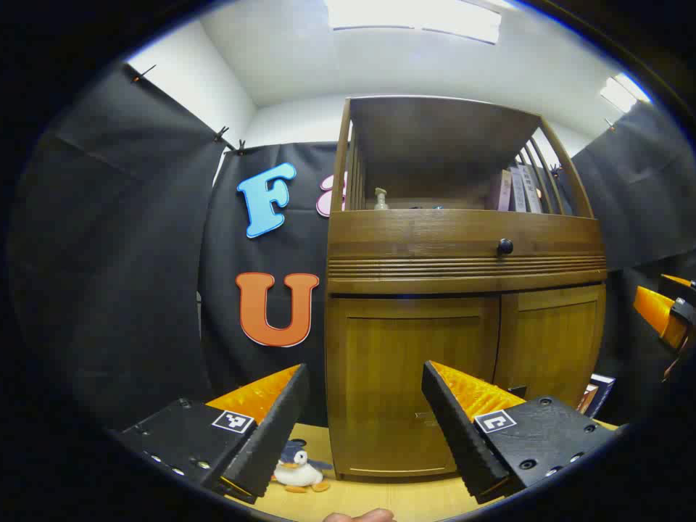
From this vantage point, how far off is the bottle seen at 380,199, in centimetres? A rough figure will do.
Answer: 74 centimeters.
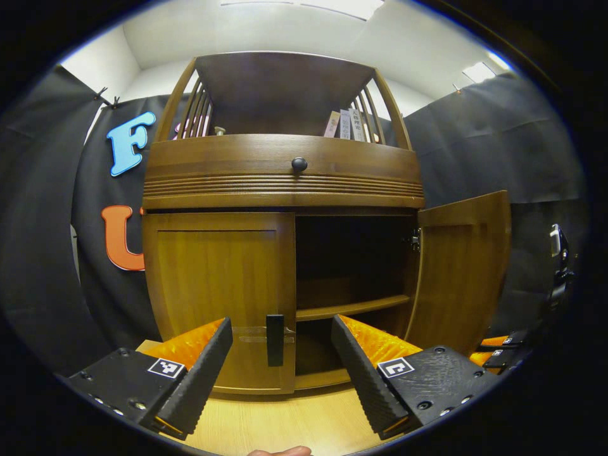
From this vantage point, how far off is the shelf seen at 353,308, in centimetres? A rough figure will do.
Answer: 36 centimeters.
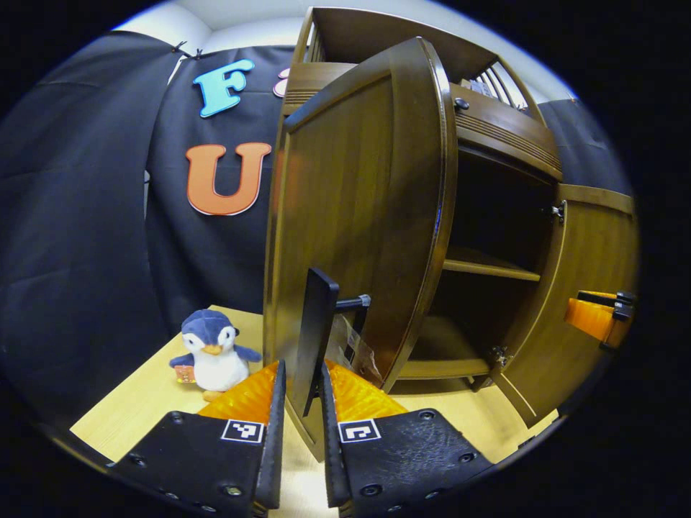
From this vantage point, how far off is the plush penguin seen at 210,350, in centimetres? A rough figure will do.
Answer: 31 centimeters.
